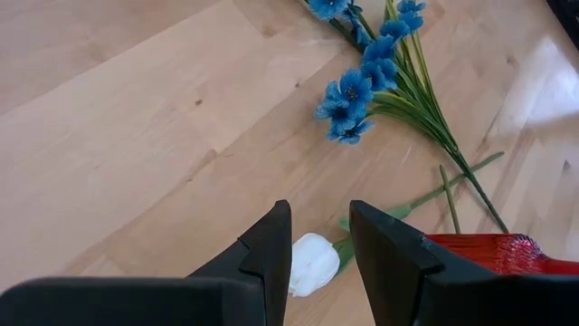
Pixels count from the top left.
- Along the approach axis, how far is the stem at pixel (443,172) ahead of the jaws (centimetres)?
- About 19.9 cm
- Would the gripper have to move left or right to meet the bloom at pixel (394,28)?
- Right
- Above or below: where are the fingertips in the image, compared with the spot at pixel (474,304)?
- Above
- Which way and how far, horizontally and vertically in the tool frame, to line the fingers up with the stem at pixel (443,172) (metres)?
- 0.154 m to the right, then 0.059 m down
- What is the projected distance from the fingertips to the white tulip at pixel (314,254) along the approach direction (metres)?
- About 0.075 m
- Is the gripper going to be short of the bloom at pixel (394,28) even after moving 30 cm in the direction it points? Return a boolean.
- False
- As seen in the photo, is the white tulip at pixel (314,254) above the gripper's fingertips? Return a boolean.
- False
